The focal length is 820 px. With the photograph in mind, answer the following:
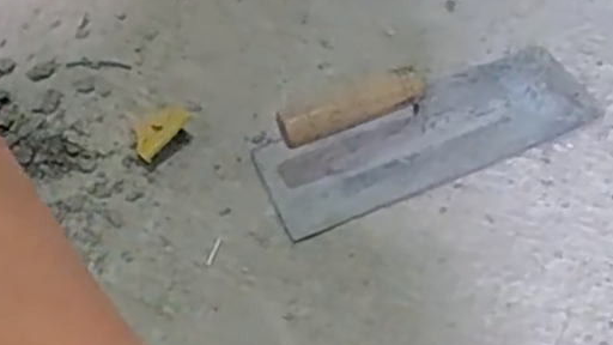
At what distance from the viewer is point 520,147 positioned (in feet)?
2.184

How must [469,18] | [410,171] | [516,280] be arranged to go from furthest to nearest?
[469,18], [410,171], [516,280]

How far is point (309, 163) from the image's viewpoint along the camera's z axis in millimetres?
678

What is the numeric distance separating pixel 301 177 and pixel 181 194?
0.322 ft

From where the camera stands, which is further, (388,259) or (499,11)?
(499,11)

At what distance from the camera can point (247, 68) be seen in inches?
30.10

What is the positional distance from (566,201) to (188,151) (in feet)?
1.025

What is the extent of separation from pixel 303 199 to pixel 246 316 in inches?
4.47

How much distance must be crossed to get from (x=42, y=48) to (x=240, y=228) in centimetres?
29.4

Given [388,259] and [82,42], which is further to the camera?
[82,42]

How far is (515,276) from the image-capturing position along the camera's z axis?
0.589m

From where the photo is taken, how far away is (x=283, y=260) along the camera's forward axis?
62.4 cm

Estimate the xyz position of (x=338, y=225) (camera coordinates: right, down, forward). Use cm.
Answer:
(2.5, 4.2, 64.1)

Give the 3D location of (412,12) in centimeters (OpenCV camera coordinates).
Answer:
(10.3, -15.5, 79.1)

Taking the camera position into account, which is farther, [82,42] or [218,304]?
[82,42]

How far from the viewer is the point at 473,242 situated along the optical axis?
0.613m

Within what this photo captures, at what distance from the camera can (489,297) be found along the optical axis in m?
0.581

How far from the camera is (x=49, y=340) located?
0.252m

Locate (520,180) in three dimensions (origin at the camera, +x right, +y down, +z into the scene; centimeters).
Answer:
(17.0, 0.6, 64.5)

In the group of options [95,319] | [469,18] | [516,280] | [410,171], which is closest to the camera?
[95,319]

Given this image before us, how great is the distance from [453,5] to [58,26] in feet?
1.251

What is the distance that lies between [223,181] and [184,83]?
0.120 m

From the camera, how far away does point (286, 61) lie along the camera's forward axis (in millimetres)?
767
